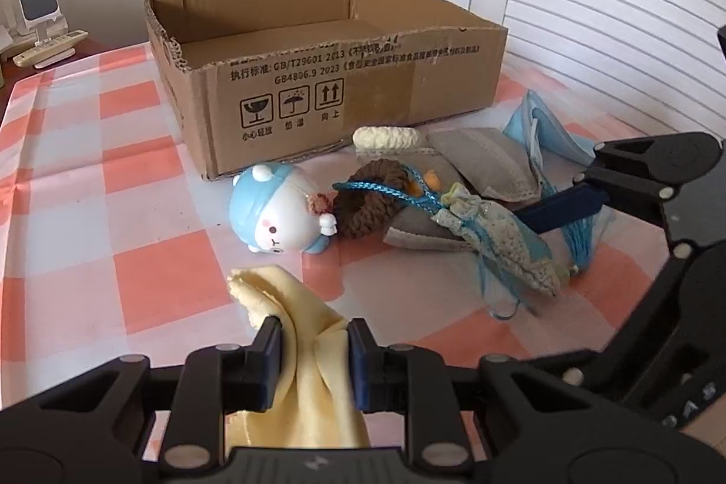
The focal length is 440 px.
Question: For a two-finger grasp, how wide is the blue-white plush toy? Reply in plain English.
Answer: Approximately 4.4 centimetres.

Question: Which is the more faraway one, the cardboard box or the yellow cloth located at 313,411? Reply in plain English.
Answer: It's the cardboard box.

